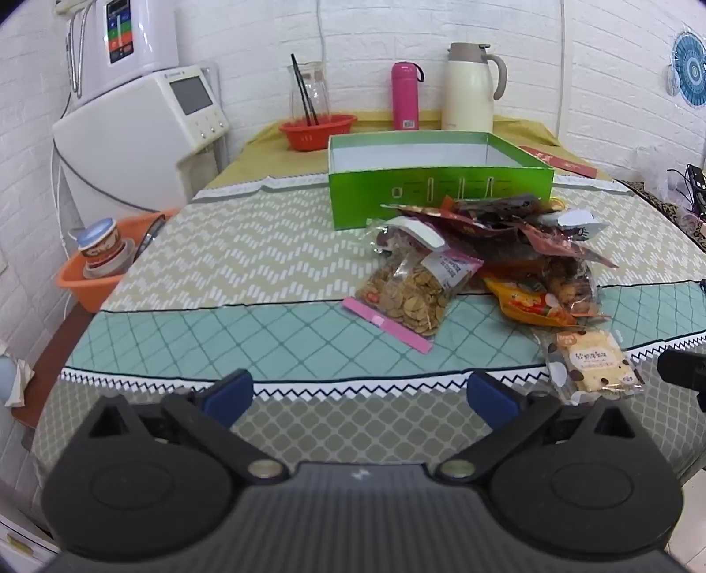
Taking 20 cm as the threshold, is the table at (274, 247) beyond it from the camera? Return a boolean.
True
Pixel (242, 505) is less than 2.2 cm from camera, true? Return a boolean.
False
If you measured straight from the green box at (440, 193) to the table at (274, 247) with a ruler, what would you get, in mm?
197 mm.
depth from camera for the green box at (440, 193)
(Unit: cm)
35.3 cm.
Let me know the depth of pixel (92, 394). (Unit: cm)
20.0 cm.
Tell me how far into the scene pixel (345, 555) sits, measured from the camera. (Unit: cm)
3.8 cm.
